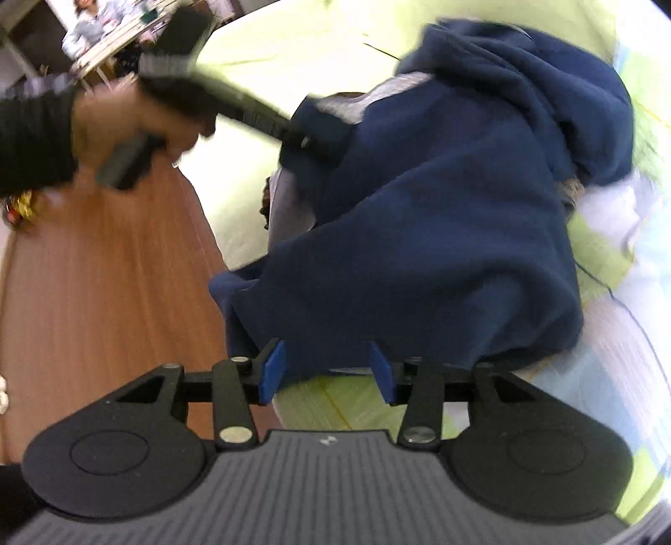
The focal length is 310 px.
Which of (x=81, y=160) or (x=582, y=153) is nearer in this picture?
(x=81, y=160)

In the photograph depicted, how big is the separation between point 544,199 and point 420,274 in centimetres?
12.5

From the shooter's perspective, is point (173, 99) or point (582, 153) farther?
point (582, 153)

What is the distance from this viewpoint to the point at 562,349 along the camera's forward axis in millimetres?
201

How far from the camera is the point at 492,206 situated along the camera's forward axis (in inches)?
7.93

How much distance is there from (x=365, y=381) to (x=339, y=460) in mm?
195

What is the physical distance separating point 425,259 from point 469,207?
54 mm

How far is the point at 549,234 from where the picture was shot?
19.5cm

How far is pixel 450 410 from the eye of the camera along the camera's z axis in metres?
0.216

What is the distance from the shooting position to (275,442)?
0.056 meters

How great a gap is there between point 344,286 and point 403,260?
42 millimetres

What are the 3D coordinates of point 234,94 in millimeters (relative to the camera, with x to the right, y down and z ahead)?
(-66, -122, 179)

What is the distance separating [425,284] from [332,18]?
87.7 centimetres

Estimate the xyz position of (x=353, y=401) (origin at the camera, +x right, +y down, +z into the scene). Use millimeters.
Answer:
(16, 97, 233)

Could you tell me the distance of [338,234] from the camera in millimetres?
209

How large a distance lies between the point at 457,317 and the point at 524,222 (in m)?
0.087

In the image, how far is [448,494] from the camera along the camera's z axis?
4.1 cm

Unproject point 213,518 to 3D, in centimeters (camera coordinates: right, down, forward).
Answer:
(-1.8, 3.7, 3.5)

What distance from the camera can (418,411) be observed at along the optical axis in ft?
0.221

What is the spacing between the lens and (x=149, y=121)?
0.177 metres
